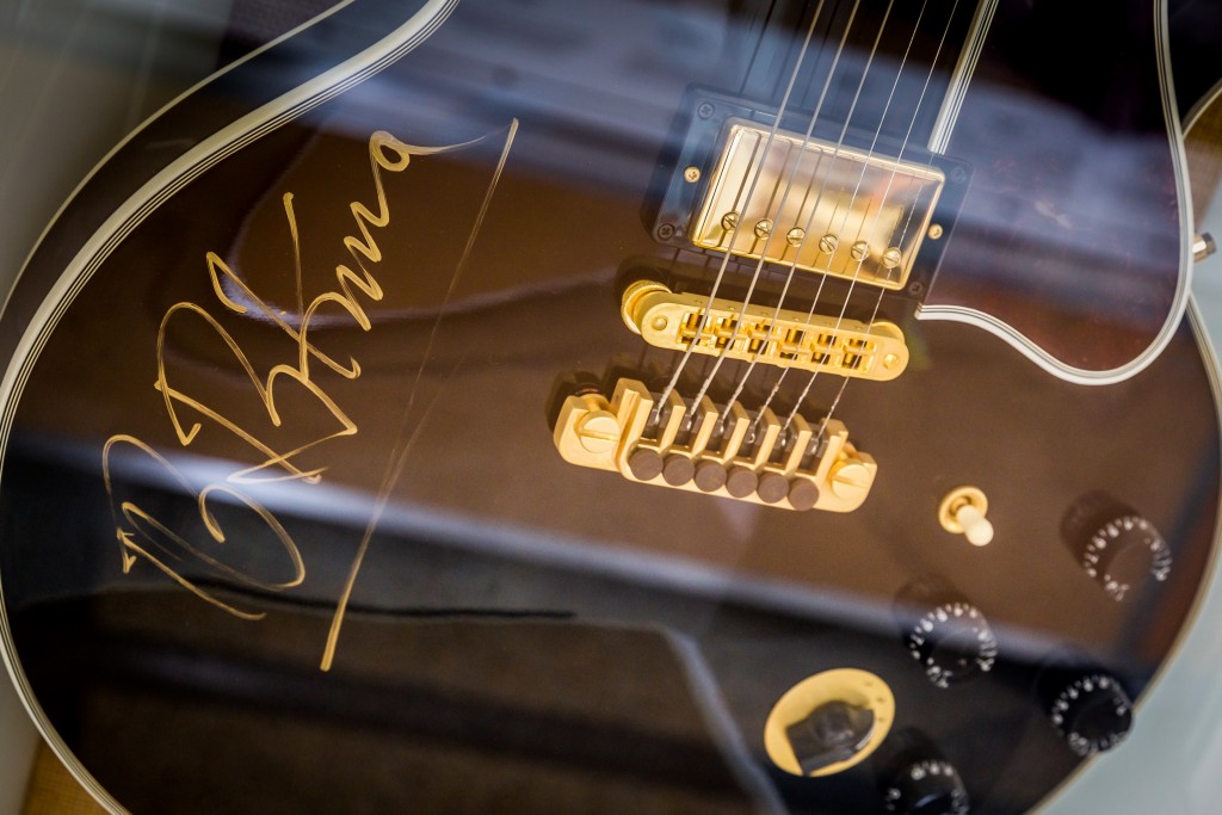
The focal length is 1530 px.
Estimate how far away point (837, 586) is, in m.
0.460
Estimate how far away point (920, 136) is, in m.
0.414
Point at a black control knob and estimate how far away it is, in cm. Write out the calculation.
Location: (945, 633)
Endpoints: (908, 586), (977, 673)
Size in the image = √((977 − 908)² + (673 − 586)²) = 111 px
Real size ≈ 3.4 cm
Distance from the camera = focal length × real size ÷ size in the image = 1530 × 3.4 ÷ 111 = 46.9 cm
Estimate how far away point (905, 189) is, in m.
0.417
